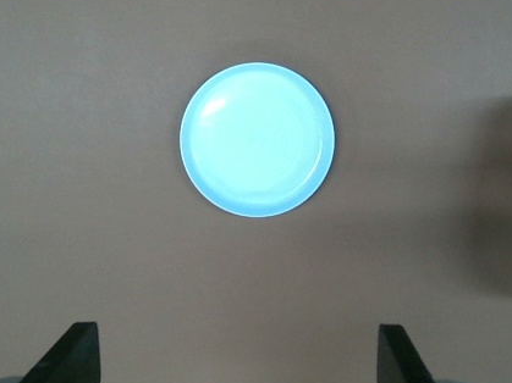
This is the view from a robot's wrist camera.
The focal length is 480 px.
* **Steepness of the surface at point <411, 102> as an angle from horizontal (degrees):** 0 degrees
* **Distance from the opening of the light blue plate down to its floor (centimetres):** 1.2 cm
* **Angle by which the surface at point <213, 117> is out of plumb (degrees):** 82 degrees
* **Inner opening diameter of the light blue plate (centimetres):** 17.3 cm
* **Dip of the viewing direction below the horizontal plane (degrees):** 81 degrees
